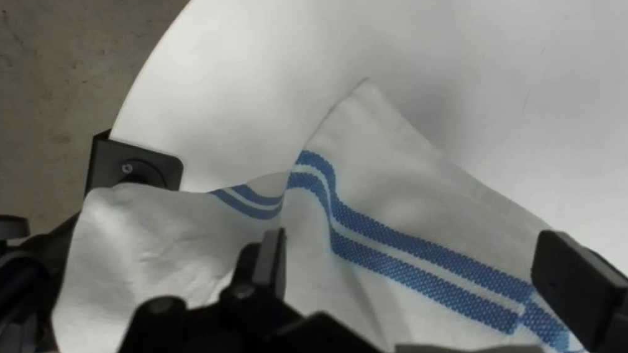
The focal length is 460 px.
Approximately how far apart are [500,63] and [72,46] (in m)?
1.085

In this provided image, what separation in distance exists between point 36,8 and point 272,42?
3.253 ft

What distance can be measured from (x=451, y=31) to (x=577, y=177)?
0.198 m

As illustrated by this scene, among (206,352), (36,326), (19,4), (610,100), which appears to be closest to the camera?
(206,352)

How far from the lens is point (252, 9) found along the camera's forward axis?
422mm

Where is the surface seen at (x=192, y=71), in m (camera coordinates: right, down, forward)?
(-0.114, -0.099, 0.437)

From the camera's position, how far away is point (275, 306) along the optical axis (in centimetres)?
10.9

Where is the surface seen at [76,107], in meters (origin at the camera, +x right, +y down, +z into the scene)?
(-0.612, -0.177, 1.200)

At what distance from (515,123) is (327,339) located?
41.5 centimetres

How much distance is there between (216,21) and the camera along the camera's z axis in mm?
425

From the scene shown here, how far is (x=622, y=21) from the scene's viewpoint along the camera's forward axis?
0.414 m

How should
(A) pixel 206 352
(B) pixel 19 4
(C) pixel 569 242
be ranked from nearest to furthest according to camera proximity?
(A) pixel 206 352 → (C) pixel 569 242 → (B) pixel 19 4

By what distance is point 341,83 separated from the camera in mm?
439

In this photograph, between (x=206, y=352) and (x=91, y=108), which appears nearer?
(x=206, y=352)

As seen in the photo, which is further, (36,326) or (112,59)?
(112,59)

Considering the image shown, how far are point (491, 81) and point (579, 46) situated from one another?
8.3cm

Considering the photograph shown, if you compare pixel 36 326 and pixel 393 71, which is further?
pixel 393 71

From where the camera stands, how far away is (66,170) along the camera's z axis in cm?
124.1

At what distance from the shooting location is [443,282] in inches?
7.61

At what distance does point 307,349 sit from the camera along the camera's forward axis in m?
0.087

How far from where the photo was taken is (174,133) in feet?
1.483

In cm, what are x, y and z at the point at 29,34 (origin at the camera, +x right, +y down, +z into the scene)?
(-70.0, -35.0, 115.6)

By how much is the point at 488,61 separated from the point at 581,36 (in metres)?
0.085
